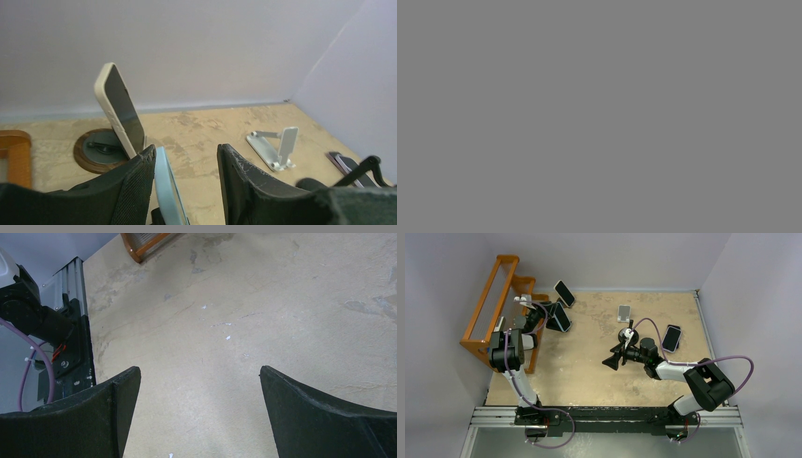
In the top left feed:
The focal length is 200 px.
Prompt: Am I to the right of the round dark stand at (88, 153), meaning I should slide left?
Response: yes

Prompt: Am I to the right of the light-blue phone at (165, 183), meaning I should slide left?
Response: yes

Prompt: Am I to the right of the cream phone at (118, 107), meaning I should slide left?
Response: yes

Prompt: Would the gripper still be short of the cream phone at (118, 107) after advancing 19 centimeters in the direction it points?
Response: no

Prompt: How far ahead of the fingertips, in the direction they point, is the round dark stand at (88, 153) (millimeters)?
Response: 79 millimeters

